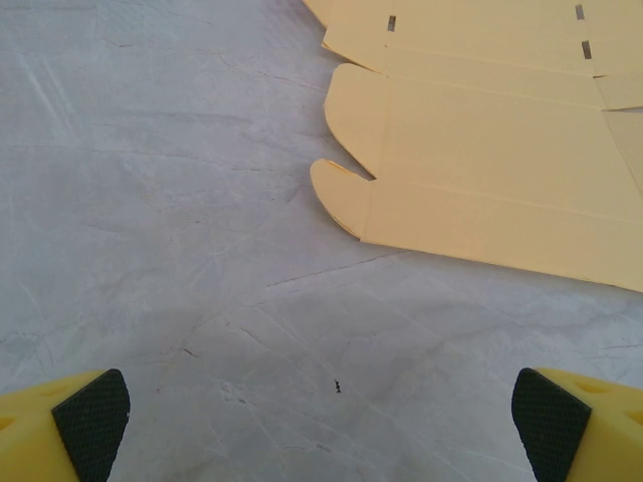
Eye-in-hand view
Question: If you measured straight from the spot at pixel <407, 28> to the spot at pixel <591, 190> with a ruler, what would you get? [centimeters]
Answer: Somewhere around 18.4 centimeters.

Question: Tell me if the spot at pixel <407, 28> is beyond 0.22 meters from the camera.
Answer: yes

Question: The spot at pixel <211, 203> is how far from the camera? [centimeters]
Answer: It's roughly 19.1 centimeters from the lens.

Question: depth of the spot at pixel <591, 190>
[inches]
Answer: The camera is 8.3 inches from the spot at pixel <591, 190>.

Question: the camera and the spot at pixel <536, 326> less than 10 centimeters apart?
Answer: no

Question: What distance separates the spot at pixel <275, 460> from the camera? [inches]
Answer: Looks like 5.1 inches.

